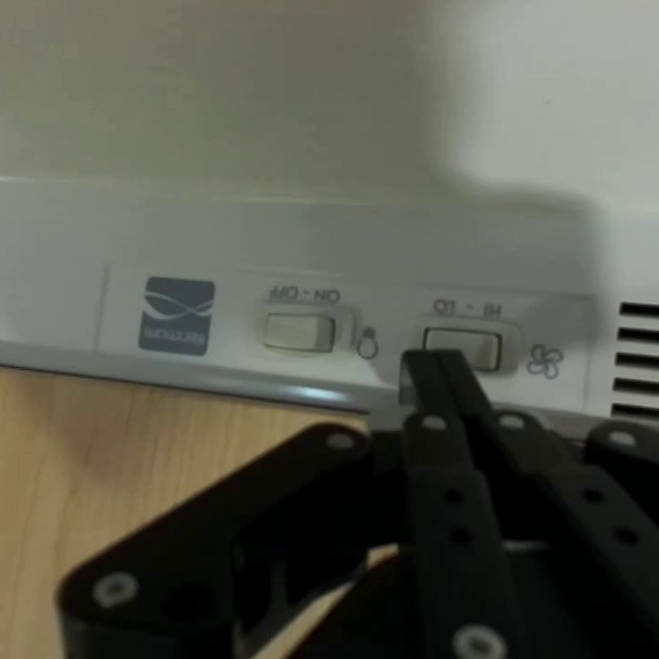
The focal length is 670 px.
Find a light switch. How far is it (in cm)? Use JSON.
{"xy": [299, 331], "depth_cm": 19.5}
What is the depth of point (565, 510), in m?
0.094
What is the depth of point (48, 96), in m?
0.184
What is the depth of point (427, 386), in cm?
14.6
